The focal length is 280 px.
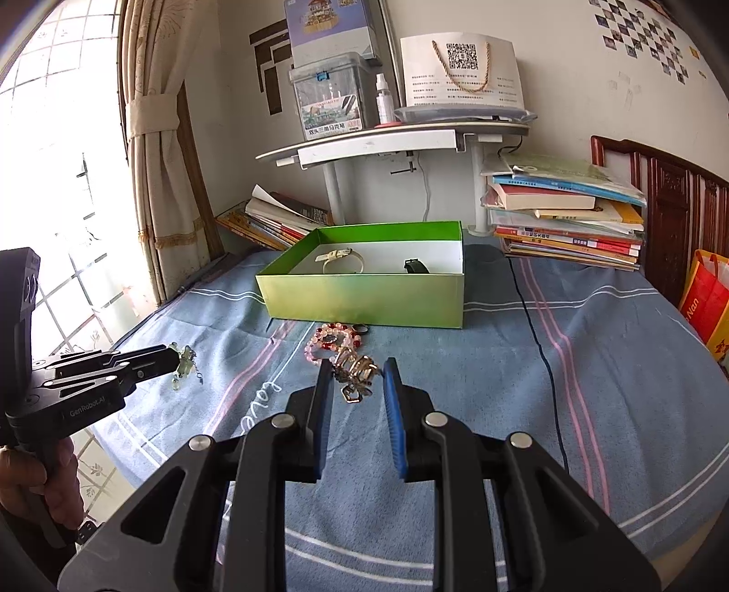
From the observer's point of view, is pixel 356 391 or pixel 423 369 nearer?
pixel 356 391

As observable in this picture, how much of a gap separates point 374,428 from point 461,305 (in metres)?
0.165

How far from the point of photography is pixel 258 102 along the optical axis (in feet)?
2.027

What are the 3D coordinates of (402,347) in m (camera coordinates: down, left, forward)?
(0.058, -0.048, 0.313)

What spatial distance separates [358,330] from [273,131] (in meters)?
0.636

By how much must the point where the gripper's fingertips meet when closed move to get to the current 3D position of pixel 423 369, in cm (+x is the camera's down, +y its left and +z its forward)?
(3.9, -6.4, 14.8)

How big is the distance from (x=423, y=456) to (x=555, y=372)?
23.6 cm

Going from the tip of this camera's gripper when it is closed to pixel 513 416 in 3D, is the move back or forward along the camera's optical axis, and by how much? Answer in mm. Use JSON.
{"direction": "forward", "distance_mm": 72}

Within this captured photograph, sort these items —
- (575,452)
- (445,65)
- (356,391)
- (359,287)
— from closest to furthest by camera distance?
(356,391)
(575,452)
(359,287)
(445,65)

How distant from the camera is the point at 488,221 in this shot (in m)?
0.573

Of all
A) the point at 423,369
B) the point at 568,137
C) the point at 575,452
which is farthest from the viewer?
the point at 568,137

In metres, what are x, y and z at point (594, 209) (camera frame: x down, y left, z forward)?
(-0.146, -0.394, 0.331)

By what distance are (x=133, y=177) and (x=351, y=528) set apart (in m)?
0.677

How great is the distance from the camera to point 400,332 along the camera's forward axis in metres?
0.336

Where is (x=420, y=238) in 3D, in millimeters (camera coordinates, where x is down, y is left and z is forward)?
(-103, -107, 483)

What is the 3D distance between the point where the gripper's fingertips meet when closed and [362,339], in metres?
0.208

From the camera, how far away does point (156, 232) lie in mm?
468

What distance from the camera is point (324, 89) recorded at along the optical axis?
44.6 cm

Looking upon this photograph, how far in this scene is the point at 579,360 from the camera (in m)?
0.226

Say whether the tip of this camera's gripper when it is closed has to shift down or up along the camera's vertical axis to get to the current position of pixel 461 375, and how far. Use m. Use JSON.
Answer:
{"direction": "down", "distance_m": 0.042}

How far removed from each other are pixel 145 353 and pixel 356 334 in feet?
0.782

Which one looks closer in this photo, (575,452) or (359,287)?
(575,452)

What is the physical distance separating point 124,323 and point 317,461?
75.6 centimetres

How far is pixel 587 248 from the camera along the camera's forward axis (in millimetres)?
371

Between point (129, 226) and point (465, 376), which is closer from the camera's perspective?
point (465, 376)

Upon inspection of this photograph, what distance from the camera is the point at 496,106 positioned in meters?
0.326

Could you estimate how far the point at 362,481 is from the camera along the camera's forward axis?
0.181 metres
